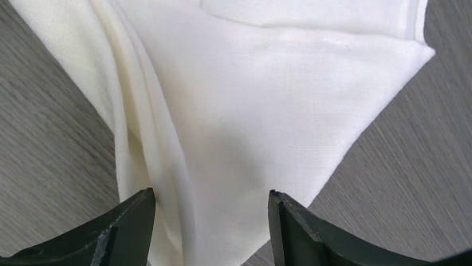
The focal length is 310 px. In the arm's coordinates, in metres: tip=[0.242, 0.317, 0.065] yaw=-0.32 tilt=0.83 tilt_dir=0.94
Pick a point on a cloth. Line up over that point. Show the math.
Cloth: at (235, 84)
Going straight down, the gripper lands at: (192, 188)
Gap right in the image ~ 0.027 m
Gap up in the image ~ 0.062 m
Image right, in the arm's axes = (cos(yaw), sin(yaw)) = (cos(-0.32), sin(-0.32)) = (0.949, -0.315)
Image up, in the arm's axes = (-sin(yaw), cos(yaw)) = (0.315, 0.949)
Move = gap right * image right + gap up * image up = 0.027 * (0.949, -0.315) + 0.062 * (0.315, 0.949) = (0.045, 0.050) m
Goal = tip + move = (0.242, 0.317) + (0.045, 0.050) = (0.287, 0.367) m
Length of the move = sqrt(0.045**2 + 0.050**2) = 0.067 m
Lined up already (within 0.02 m)? 0.067 >= 0.02, so no
